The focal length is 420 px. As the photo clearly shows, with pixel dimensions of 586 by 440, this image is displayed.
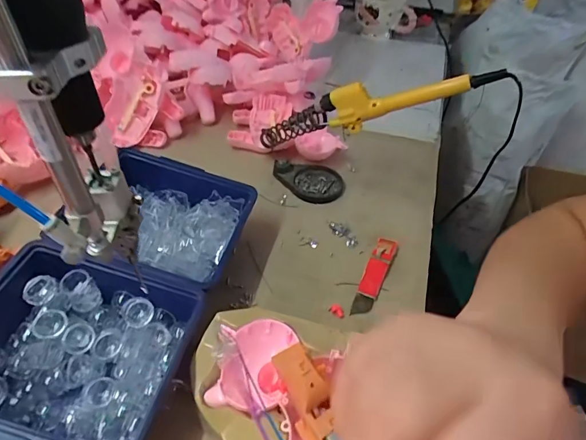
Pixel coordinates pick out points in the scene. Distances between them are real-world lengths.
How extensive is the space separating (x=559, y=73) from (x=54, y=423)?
46.33 inches

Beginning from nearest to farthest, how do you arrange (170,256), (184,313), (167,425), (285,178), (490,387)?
(490,387) < (167,425) < (184,313) < (170,256) < (285,178)

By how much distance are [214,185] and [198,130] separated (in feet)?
0.700

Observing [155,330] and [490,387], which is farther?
[155,330]

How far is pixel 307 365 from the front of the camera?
269 mm

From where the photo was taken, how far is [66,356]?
0.343m

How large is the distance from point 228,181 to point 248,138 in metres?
0.154

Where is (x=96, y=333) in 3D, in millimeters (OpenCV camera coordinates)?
(-169, 98, 360)

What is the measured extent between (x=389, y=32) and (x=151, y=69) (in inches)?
20.23

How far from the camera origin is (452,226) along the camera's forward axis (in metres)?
0.924

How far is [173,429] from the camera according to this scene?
328 mm

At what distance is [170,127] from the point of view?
0.598m

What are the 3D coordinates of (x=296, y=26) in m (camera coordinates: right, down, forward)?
(0.005, -0.323, 0.696)

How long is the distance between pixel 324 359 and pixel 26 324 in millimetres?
241

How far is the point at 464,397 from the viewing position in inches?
4.80

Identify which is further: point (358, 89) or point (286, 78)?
point (286, 78)

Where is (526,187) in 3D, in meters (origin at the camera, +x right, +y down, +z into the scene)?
(0.507, -0.070, 0.907)

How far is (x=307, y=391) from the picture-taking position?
0.263 meters

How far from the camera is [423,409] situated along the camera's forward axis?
0.121 meters

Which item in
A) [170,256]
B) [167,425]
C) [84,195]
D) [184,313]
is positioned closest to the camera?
[84,195]

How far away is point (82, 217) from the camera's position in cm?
20.4

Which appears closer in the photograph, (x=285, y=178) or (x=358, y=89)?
(x=358, y=89)

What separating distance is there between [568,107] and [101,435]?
37.12 inches
